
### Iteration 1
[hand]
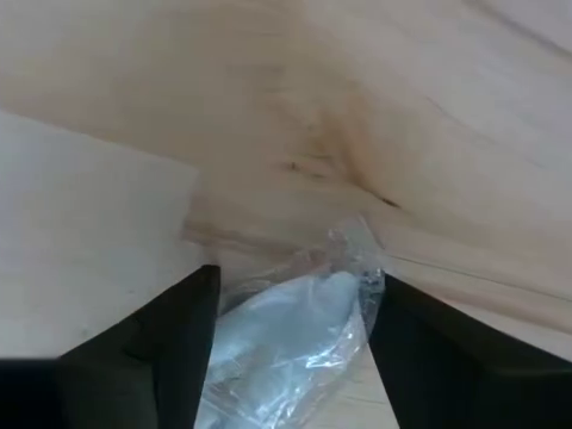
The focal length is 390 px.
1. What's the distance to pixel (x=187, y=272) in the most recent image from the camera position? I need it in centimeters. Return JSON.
{"value_cm": 9.8}

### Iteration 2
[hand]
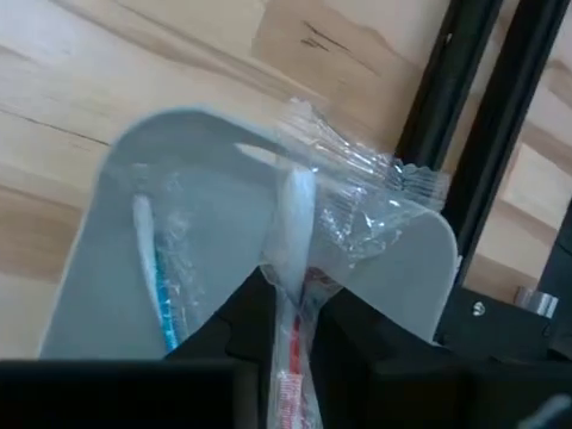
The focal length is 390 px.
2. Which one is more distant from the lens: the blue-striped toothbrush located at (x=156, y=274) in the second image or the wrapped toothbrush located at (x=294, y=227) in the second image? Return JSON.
{"value": "blue-striped toothbrush"}
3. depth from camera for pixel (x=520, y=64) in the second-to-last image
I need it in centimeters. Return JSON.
{"value_cm": 8.8}
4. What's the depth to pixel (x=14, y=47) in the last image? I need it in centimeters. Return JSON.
{"value_cm": 14.2}
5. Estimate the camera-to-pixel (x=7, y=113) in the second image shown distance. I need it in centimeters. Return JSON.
{"value_cm": 14.5}
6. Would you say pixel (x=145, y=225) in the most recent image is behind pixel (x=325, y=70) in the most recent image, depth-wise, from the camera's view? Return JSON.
{"value": false}
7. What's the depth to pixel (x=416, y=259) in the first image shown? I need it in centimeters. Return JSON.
{"value_cm": 10.7}
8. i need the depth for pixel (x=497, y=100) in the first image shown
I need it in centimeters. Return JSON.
{"value_cm": 9.1}
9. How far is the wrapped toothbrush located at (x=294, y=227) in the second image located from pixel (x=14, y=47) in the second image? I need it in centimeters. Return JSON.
{"value_cm": 13.7}
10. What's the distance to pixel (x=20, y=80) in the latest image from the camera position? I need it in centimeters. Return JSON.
{"value_cm": 14.5}
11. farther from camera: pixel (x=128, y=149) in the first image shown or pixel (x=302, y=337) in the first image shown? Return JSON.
{"value": "pixel (x=302, y=337) in the first image shown"}
